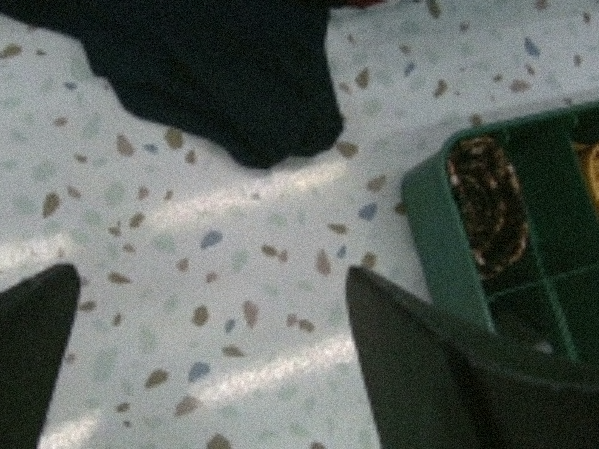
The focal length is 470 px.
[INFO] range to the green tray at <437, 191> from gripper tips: 23.4 centimeters
